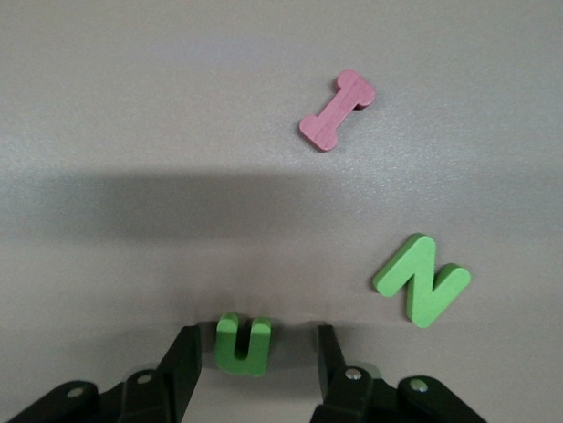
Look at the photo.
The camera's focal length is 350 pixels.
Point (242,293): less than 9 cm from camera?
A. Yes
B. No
B. No
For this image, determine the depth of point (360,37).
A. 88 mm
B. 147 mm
B. 147 mm
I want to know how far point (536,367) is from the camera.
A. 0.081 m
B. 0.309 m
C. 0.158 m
C. 0.158 m
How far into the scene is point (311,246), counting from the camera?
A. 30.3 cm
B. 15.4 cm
B. 15.4 cm
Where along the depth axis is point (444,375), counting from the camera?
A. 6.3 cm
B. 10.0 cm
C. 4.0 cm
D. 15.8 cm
D. 15.8 cm
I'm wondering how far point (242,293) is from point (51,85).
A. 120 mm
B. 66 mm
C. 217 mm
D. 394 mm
A. 120 mm
